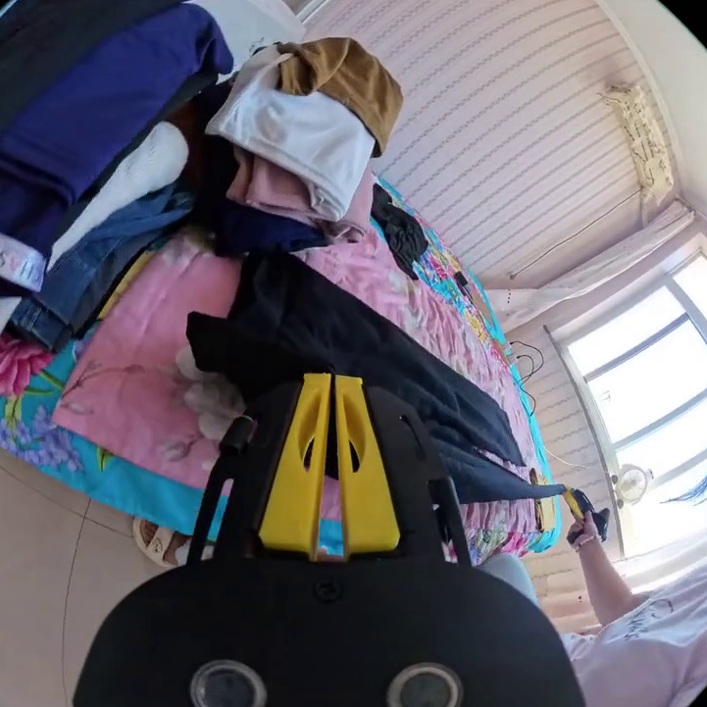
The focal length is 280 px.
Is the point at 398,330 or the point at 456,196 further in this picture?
the point at 456,196

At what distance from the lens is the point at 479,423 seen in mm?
701

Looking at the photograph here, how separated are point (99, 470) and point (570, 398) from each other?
251.1cm

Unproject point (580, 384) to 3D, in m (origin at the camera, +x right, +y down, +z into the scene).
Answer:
(1.913, 0.227, 1.878)

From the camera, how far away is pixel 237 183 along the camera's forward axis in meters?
0.291

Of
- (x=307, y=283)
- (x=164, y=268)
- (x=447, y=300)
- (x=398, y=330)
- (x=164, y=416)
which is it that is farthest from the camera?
(x=447, y=300)

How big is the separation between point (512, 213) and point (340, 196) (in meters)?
2.149

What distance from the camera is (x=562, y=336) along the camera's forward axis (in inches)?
83.89

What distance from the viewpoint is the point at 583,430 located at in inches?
61.99

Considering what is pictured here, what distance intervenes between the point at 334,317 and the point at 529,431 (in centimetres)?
132.1

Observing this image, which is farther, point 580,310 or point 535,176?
point 580,310

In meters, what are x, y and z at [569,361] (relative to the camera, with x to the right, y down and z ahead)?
(1.890, 0.036, 2.009)

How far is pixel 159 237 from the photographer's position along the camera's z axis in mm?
309

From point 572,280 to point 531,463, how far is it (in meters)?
1.818

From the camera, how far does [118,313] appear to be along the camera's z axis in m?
0.224

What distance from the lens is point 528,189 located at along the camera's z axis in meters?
1.658

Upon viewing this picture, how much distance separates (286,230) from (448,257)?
1.641 m

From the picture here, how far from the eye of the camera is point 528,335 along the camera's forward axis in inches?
89.47

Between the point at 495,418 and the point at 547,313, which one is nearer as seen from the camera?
the point at 495,418

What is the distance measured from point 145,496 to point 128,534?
20.77 inches

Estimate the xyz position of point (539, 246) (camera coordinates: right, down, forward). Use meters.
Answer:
(1.595, -0.930, 1.982)

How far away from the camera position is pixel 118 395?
199mm

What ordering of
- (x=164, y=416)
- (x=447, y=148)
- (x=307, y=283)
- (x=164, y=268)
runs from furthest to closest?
1. (x=447, y=148)
2. (x=307, y=283)
3. (x=164, y=268)
4. (x=164, y=416)
